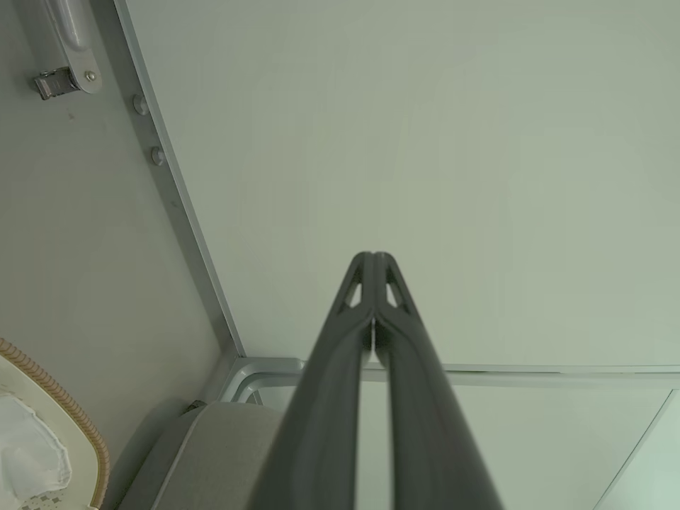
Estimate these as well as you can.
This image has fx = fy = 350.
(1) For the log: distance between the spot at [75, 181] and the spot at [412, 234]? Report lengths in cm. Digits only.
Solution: 57.5
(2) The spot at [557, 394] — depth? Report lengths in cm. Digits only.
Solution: 81.8
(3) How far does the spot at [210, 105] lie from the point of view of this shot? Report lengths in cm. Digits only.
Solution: 60.3
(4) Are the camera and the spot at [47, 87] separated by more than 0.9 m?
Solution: no
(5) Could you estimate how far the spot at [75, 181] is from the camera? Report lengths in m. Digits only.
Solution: 0.550
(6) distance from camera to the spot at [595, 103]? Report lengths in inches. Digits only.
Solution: 19.1
